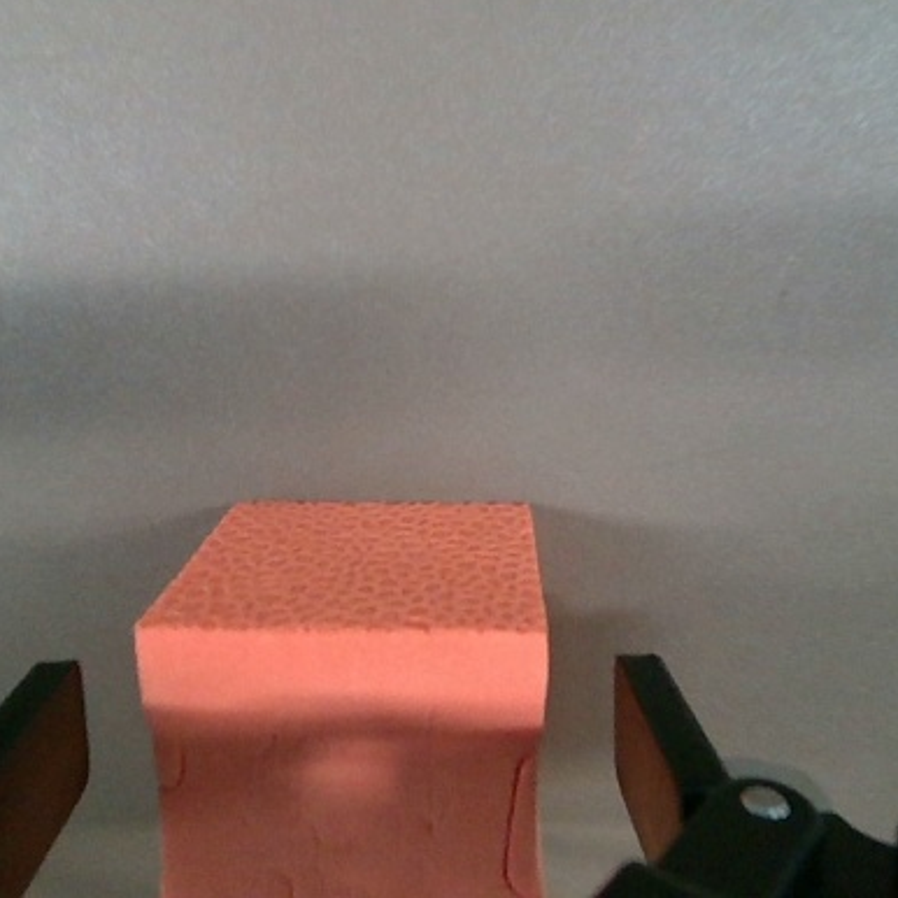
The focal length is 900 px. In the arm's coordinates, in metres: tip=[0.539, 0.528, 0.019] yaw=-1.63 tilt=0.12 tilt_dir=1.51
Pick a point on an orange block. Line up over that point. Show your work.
Orange block: pixel (345, 713)
Spot straight below the gripper: (351, 670)
Gap right in the image ≈ 0.004 m
Gap up in the image ≈ 0.010 m, after correcting for the viewing angle (in raw pixels, the point is below the landing spot)
Image right, in the arm's axes = (cos(yaw), sin(yaw)) = (cos(-1.63), sin(-1.63)) = (-0.059, -0.998)
Image up, in the arm's axes = (-sin(yaw), cos(yaw)) = (0.998, -0.059)
Move = gap right × image right + gap up × image up = 0.004 × (-0.059, -0.998) + 0.010 × (0.998, -0.059) = (0.010, -0.005) m
New position = tip + move = (0.539, 0.528) + (0.010, -0.005) = (0.549, 0.523) m
Distance to move = √(0.010² + (-0.005)²) = 0.011 m
Lined up to begin with (within 0.02 m)? 0.011 < 0.02, so yes
